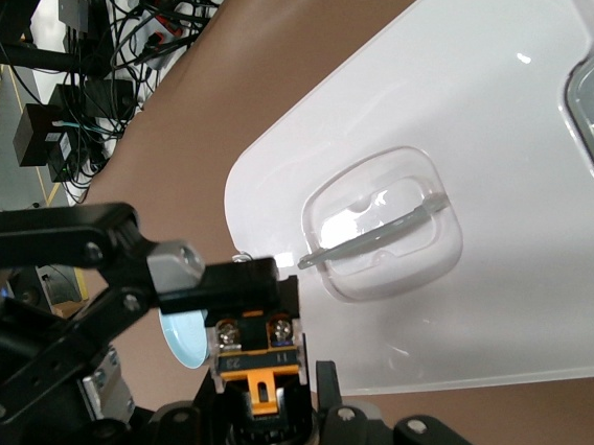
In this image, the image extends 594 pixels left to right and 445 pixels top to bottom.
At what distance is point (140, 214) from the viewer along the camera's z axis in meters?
0.907

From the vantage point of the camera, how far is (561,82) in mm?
200

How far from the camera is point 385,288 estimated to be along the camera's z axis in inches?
11.60

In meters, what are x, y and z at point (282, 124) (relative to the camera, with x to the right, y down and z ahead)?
(-0.012, -0.081, 0.340)

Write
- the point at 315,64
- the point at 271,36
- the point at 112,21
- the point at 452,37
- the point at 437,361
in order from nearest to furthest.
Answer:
the point at 452,37 < the point at 437,361 < the point at 315,64 < the point at 271,36 < the point at 112,21

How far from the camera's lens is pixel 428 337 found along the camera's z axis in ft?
0.906

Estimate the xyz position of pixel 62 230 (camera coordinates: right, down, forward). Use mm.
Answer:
(-57, 2, 98)

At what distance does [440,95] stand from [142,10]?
0.657 meters

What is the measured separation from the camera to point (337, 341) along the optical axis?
334 mm

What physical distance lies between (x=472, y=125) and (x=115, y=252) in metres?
0.207

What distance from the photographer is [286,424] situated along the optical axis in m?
0.115

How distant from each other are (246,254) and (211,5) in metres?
0.438

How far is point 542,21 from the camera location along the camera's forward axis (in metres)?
0.202

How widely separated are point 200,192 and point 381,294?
0.493 meters

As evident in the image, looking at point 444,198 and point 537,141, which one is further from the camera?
point 444,198

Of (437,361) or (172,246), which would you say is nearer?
(172,246)

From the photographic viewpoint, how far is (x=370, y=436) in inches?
4.33

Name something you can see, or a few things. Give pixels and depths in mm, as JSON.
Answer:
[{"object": "switch", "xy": [258, 350], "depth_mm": 113}]
